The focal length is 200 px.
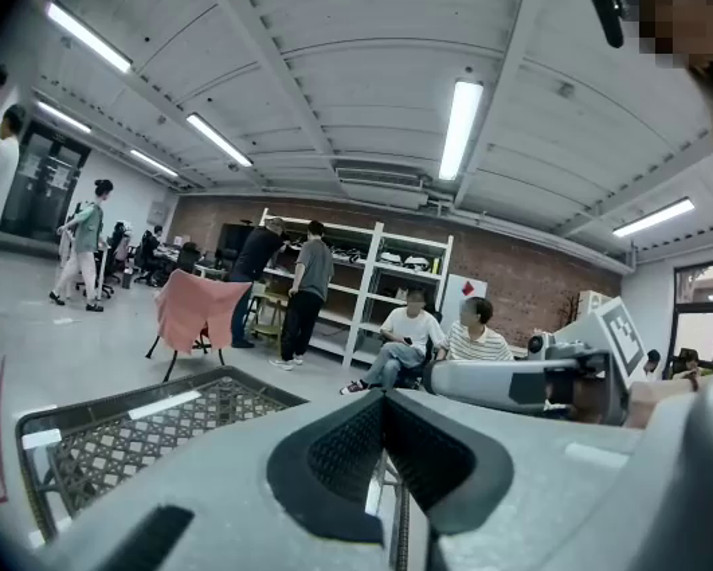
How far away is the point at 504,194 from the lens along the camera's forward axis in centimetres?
243.7

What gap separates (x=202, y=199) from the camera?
15.521ft

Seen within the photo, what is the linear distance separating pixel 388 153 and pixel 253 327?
9.773 ft

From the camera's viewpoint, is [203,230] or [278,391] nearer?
[278,391]

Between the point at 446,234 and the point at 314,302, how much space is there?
2.449 m

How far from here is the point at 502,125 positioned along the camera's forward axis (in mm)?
1386

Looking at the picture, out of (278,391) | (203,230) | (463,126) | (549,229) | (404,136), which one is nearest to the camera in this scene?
(278,391)

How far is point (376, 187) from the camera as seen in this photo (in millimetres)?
2891

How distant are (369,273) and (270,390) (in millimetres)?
2317

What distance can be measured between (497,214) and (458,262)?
1.218m

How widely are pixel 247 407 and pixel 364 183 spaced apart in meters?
3.101

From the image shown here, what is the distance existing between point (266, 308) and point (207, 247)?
9.938ft

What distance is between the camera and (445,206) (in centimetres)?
282.9

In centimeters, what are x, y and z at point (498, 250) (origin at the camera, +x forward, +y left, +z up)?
(294.8, -242.4, 62.2)

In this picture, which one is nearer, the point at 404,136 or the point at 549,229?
the point at 404,136

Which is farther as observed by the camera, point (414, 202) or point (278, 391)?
point (414, 202)

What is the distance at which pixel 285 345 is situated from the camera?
7.238 ft

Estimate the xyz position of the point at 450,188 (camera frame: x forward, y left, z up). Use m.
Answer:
(2.786, -1.436, 1.536)

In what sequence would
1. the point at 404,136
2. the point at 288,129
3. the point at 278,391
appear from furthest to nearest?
the point at 288,129 > the point at 404,136 > the point at 278,391

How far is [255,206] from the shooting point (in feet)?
13.769

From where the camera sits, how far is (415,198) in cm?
285.9

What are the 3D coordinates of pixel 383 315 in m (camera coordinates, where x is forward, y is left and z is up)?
(3.286, -0.438, -0.488)

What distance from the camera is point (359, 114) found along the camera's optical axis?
1.925m
